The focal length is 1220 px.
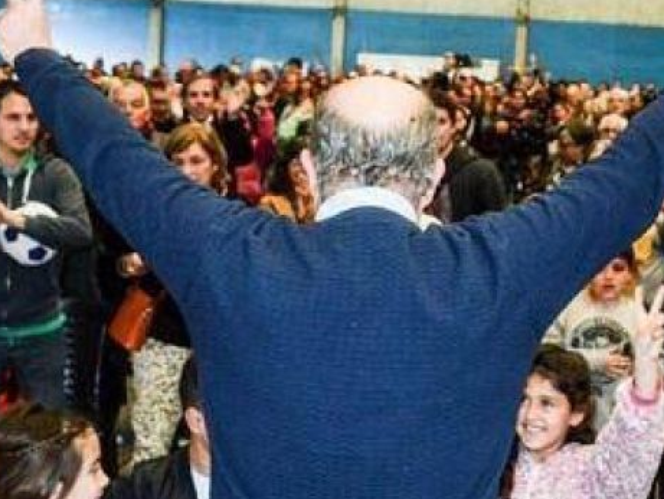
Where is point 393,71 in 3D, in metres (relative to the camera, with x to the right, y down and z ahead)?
(1.14, -3.27, 22.36)

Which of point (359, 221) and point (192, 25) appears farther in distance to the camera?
point (192, 25)

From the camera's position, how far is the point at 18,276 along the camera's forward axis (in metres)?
4.61

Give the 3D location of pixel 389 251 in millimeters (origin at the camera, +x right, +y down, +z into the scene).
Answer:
(74, 2, 1562)

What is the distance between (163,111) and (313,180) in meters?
7.29

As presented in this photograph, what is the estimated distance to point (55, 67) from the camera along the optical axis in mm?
1820

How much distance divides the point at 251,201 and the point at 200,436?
407 cm

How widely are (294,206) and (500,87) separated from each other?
12.0 m

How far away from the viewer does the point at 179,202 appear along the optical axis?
1.66 m

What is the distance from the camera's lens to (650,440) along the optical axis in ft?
8.11

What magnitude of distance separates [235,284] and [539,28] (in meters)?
22.6

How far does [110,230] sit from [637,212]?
3.98 meters

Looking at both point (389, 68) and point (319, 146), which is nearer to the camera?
point (319, 146)

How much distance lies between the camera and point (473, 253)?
1580 mm

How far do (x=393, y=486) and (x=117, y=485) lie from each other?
1.76 m

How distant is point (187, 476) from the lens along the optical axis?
3.07 metres

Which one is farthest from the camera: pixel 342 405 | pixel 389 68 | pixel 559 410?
pixel 389 68

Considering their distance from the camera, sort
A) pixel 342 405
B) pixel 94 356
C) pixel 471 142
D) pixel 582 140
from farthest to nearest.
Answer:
1. pixel 471 142
2. pixel 582 140
3. pixel 94 356
4. pixel 342 405

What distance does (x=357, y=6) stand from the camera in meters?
23.7

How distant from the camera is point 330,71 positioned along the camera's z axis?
23772 millimetres

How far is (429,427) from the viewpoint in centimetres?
158

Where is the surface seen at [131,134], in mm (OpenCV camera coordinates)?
(-283, -163, 1755)

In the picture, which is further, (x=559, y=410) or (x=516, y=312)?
(x=559, y=410)
